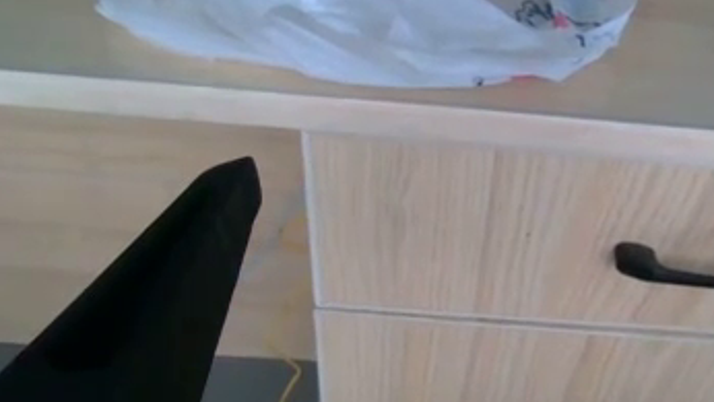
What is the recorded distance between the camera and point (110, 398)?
8.1 cm

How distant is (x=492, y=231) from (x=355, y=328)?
117 mm

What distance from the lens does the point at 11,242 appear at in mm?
1132

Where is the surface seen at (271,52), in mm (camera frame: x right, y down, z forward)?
(-36, -64, 307)

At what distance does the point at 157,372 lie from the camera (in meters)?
0.092

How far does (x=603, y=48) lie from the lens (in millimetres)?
307

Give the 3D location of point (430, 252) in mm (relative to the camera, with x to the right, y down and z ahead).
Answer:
(40, 28, 366)

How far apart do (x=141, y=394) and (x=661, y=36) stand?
1.127ft

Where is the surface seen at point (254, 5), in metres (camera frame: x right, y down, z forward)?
(-0.037, -0.072, 0.262)

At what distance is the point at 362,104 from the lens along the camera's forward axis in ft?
1.000

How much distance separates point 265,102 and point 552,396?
11.00 inches

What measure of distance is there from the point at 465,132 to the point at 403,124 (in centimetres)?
2.8

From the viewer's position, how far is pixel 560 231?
34.3cm

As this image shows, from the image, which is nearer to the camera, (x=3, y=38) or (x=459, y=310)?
(x=3, y=38)

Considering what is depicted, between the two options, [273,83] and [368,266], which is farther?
[368,266]

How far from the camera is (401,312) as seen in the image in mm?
404

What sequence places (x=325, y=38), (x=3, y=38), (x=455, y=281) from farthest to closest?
(x=455, y=281)
(x=3, y=38)
(x=325, y=38)

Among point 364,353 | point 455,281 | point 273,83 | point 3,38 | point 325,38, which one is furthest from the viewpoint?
point 364,353

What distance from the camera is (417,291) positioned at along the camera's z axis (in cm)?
39.0

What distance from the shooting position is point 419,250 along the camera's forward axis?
36.6 cm

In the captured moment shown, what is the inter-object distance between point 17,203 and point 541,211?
3.061 feet

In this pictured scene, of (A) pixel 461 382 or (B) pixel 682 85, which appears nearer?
(B) pixel 682 85

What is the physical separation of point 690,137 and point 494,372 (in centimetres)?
21.2
